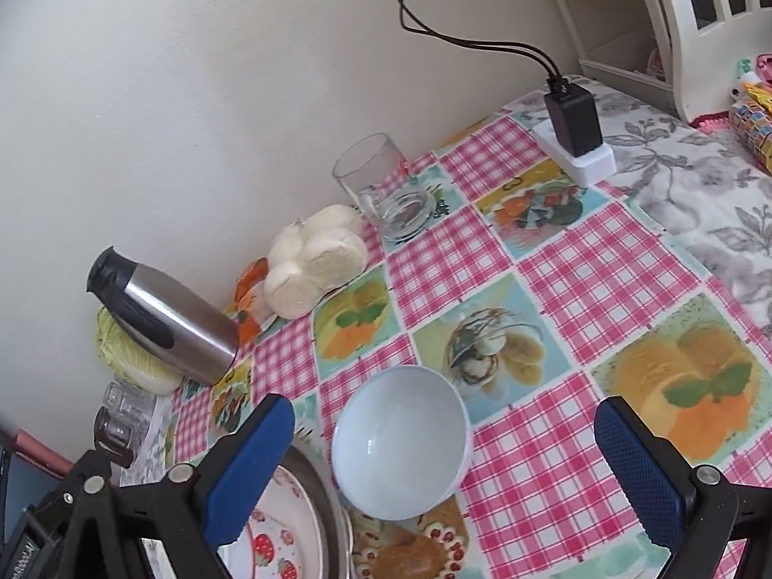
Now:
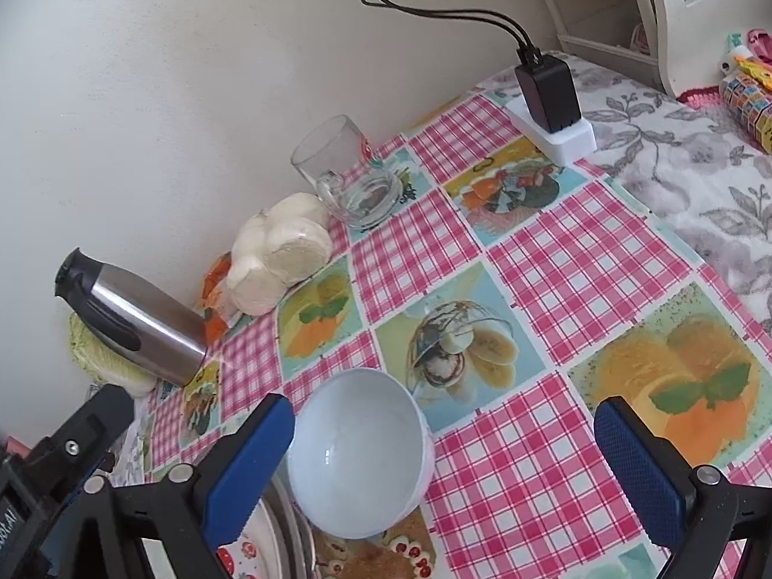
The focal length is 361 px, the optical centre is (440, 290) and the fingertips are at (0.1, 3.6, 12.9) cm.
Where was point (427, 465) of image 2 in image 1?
[468, 454]
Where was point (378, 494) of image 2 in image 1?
[418, 482]
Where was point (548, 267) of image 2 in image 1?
[573, 279]
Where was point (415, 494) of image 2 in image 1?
[455, 481]
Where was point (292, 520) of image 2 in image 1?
[337, 507]
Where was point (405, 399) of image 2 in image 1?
[449, 393]
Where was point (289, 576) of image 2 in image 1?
[327, 562]
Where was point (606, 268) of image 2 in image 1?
[625, 280]
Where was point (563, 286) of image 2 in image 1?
[586, 296]
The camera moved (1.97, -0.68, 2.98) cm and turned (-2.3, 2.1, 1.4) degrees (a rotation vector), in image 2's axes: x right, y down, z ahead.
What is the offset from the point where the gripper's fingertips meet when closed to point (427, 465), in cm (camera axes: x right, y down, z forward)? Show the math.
Match in image 1: (468, 454)
Lens distortion: too large to triangulate
Depth by eye ≈ 18.5 cm
Right of the camera ≈ -0.7 cm
Down from the camera ≈ 9.8 cm
From the fingertips = (right, down, depth) - fingertips = (-0.7, 9.8, 18.5) - (0.1, 3.6, 12.9) = (-0.8, 6.2, 5.6) cm
Would closing now pinch that exact spot? no
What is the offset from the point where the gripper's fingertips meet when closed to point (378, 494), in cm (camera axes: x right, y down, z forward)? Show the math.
Match in image 1: (418, 482)
Lens distortion: too large to triangulate
Depth by eye ≈ 21.6 cm
Right of the camera ≈ -4.2 cm
Down from the camera ≈ 13.9 cm
From the fingertips = (right, down, depth) - fingertips = (-4.2, 13.9, 21.6) - (0.1, 3.6, 12.9) = (-4.3, 10.3, 8.7) cm
Would closing now pinch that exact spot? no
